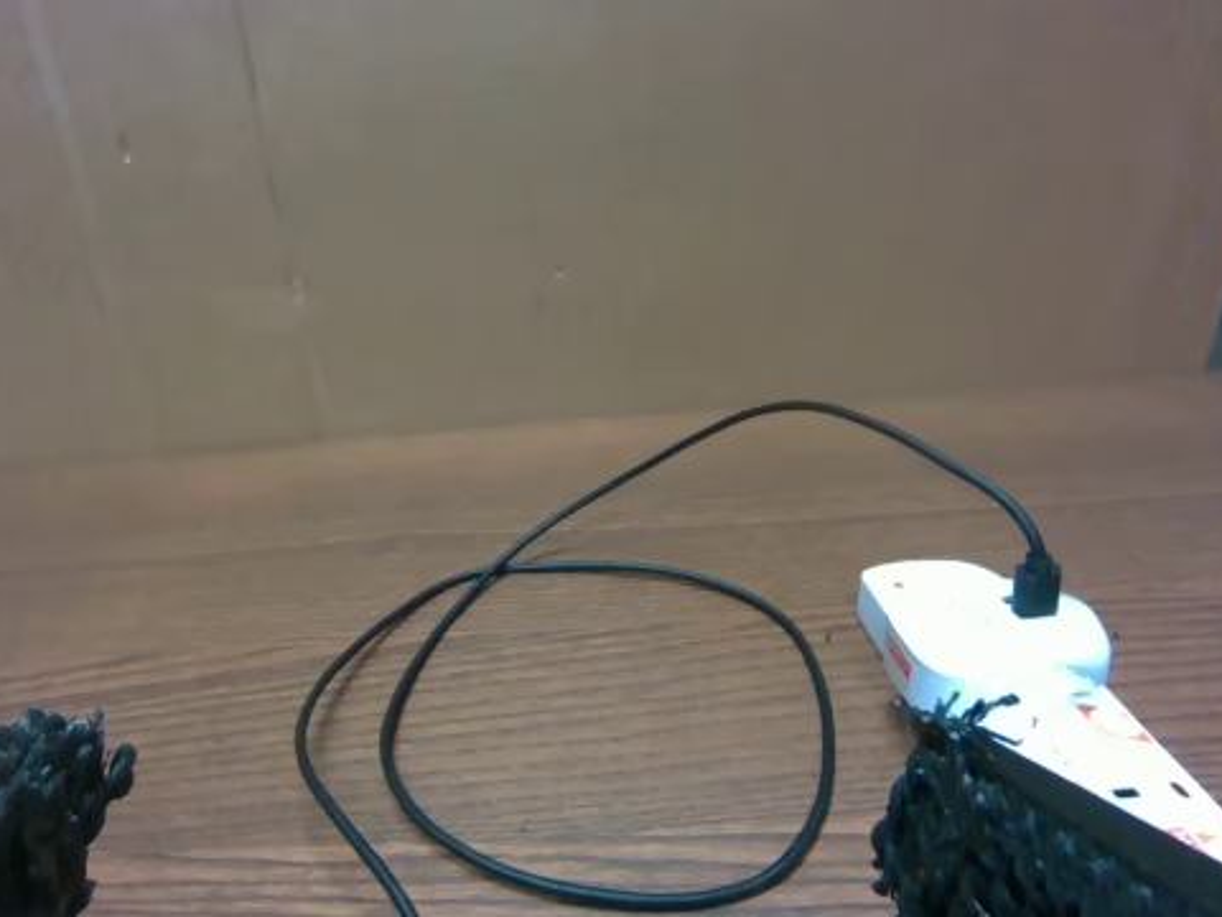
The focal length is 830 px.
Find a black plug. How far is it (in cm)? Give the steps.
Position in the image: (1034, 599)
Endpoints: (1033, 618), (1040, 553)
Size in the image = √((1040 − 1033)² + (618 − 553)²) = 65 px
Physical size ≈ 2.4 cm
Distance from the camera = focal length × physical size ÷ size in the image = 830 × 2.4 ÷ 65 = 30.6 cm
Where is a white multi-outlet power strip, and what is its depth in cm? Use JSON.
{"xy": [966, 653], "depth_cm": 28.9}
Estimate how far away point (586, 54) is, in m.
0.536
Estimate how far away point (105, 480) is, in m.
0.627
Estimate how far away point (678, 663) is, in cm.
37.8
